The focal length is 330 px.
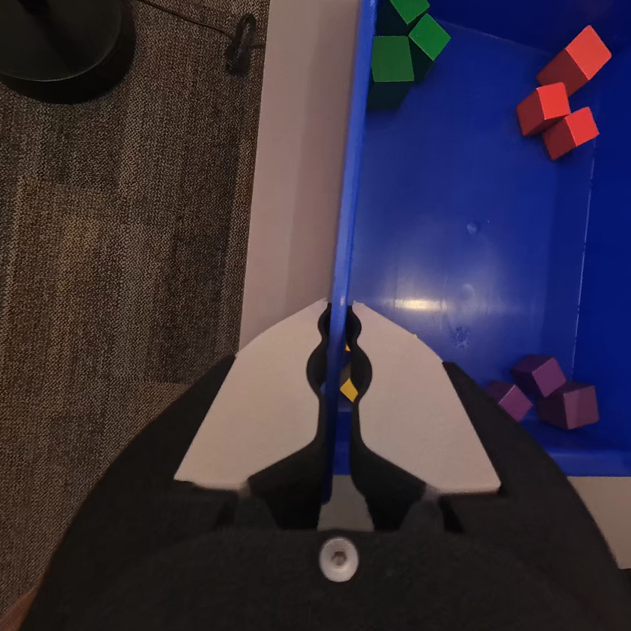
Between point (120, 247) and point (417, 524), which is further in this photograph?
point (120, 247)

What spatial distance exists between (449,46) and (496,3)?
0.104 feet

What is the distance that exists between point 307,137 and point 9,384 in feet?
3.42

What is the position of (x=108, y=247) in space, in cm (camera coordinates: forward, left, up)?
(91.7, 52.7, 17.1)

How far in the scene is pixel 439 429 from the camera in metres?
0.07

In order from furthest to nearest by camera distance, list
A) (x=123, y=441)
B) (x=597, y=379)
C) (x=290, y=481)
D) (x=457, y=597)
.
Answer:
1. (x=123, y=441)
2. (x=597, y=379)
3. (x=290, y=481)
4. (x=457, y=597)

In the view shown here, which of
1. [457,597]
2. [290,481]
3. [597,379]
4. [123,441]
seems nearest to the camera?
[457,597]

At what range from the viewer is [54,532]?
88.1cm

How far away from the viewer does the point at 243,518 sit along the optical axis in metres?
0.06

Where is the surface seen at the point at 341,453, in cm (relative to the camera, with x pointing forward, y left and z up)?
(15.5, -1.3, -6.7)

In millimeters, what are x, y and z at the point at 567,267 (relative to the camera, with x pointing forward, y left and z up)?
(223, -180, 34)

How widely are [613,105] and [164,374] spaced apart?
3.198 ft

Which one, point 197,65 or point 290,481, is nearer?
point 290,481

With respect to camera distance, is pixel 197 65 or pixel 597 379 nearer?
pixel 597 379

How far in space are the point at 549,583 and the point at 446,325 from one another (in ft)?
0.60

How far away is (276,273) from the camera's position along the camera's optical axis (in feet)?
0.68

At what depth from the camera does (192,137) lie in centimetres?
94.9

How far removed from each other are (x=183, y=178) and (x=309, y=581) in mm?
1042

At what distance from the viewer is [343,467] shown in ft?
0.50

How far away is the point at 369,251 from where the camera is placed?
21.1cm

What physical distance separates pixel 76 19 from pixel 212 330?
30.33 inches

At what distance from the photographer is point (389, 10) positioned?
0.20 metres

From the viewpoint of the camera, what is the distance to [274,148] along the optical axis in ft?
0.69
